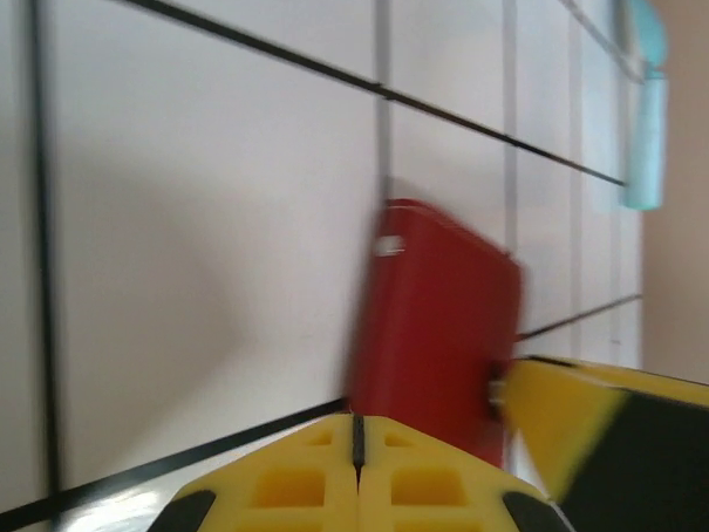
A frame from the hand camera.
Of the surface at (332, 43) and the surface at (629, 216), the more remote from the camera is the surface at (629, 216).
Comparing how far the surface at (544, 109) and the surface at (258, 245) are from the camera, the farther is the surface at (544, 109).
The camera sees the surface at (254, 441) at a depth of 119 mm.
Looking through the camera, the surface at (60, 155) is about 86 mm away.
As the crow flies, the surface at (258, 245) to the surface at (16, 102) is 57 mm.
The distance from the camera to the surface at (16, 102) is 81 mm.
